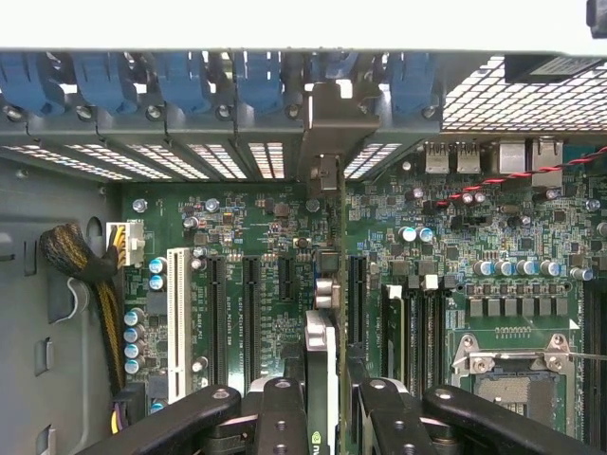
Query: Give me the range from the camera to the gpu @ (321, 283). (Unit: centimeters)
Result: 15.6 cm
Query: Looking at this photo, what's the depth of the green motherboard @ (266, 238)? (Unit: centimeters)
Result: 21.6 cm
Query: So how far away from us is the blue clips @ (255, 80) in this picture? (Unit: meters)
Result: 0.096 m
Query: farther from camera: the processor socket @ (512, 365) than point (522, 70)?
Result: yes
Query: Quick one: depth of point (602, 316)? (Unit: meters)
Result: 0.221 m
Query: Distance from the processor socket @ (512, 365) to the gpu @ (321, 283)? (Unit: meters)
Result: 0.145 m
